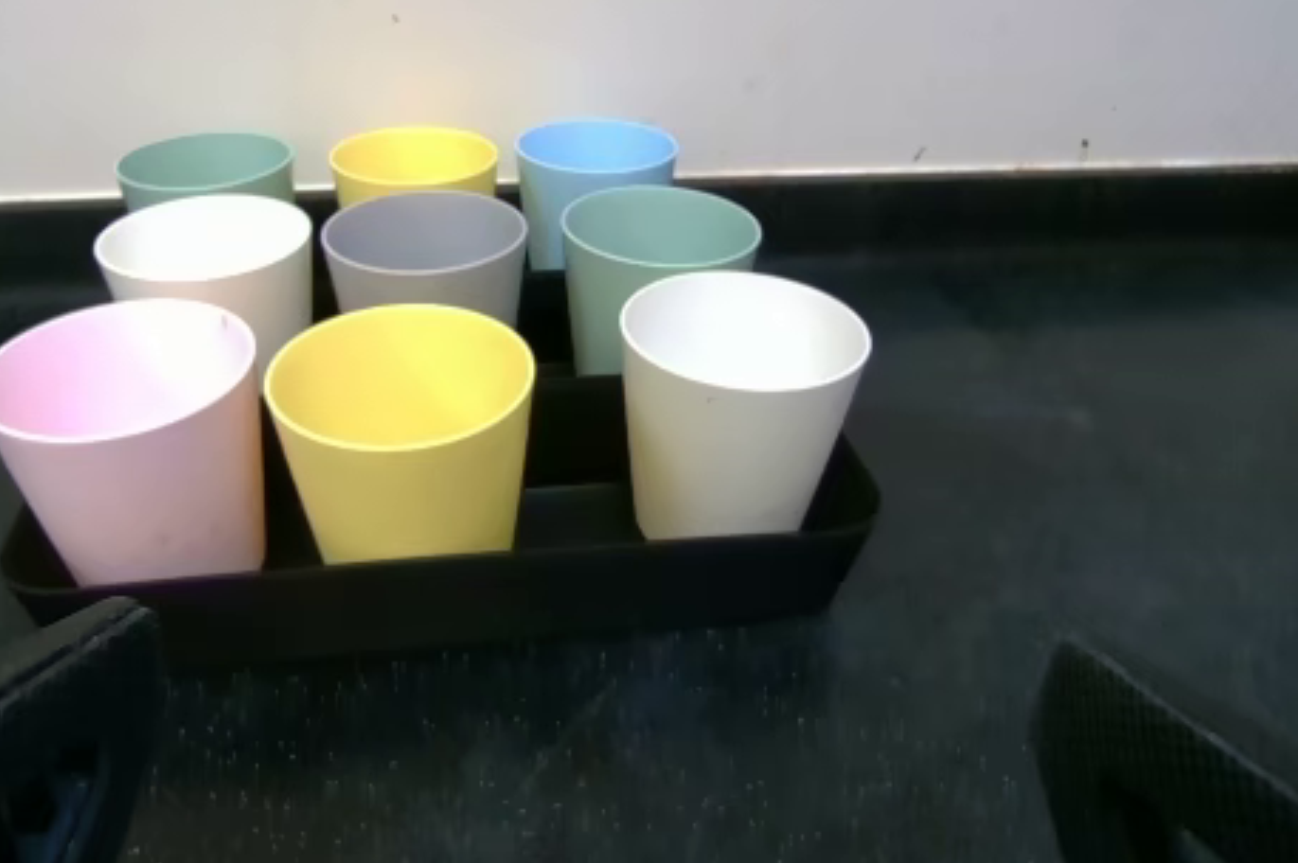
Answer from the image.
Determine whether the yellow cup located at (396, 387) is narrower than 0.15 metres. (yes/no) yes
